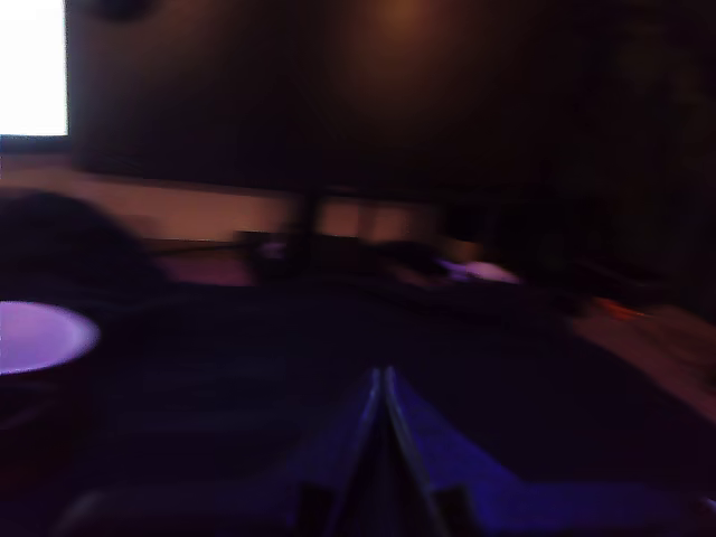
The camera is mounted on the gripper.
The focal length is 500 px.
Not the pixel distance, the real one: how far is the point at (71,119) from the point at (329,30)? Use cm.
Somewhere around 27.7 cm.

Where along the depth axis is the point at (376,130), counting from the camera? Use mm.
About 615 mm.

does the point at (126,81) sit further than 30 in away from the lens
No.

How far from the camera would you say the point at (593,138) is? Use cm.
About 74.6 cm from the camera.

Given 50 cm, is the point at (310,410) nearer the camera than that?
Yes.

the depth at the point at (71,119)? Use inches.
Estimated at 19.3 in.

